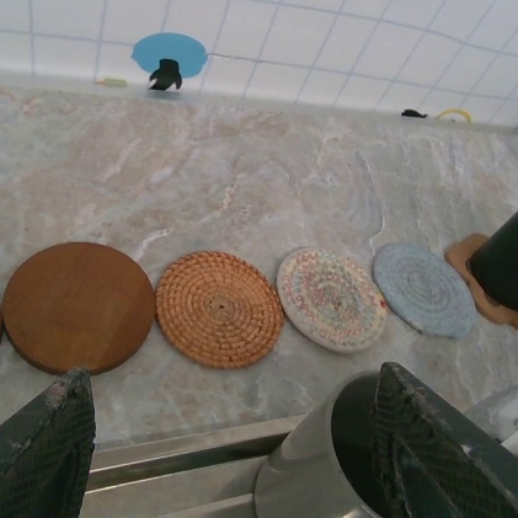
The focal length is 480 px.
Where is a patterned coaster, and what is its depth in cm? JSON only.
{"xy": [330, 298], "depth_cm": 42.9}
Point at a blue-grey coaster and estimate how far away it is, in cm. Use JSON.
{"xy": [425, 289], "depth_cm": 46.9}
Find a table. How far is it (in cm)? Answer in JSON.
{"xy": [206, 174], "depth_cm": 50.0}
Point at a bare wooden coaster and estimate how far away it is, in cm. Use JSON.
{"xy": [78, 305], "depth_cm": 35.3}
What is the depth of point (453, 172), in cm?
63.5
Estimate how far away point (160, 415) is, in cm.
33.0
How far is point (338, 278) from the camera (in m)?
0.448
